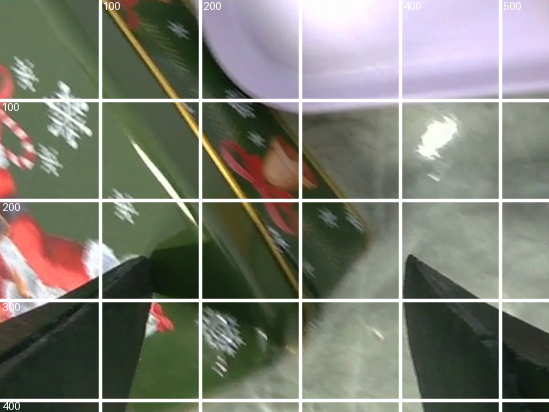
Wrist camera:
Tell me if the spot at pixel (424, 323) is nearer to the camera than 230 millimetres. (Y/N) Y
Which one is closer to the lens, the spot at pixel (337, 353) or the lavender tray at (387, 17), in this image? lavender tray at (387, 17)
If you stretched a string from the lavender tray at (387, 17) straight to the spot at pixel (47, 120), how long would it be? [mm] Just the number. 105
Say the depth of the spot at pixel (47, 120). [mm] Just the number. 153
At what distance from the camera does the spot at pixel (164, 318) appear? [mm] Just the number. 155
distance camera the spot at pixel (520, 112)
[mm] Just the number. 145
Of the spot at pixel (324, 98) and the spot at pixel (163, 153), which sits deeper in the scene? spot at pixel (324, 98)
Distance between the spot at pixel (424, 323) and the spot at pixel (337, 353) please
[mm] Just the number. 107
